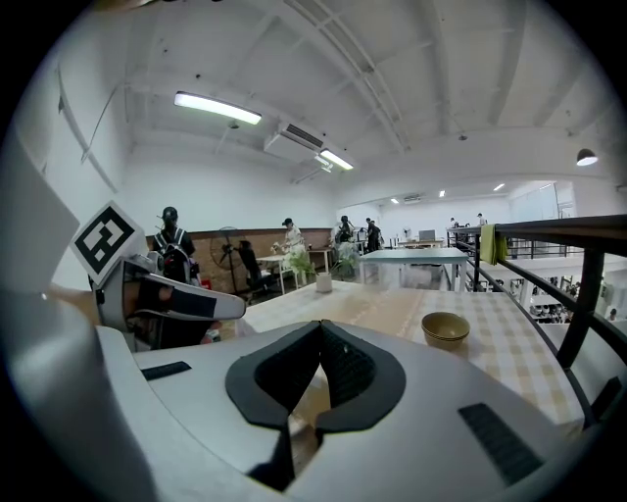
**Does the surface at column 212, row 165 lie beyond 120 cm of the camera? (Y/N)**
Y

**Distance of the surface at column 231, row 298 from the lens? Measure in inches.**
Looks like 5.4 in.

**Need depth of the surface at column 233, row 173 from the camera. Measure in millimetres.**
The surface at column 233, row 173 sits about 2615 mm away.

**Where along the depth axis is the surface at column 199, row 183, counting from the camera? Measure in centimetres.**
The surface at column 199, row 183 sits about 215.7 cm away.

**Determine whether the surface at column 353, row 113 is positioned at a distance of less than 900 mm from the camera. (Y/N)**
N

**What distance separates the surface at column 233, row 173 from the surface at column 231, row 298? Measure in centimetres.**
Somewhere around 342.2 cm.

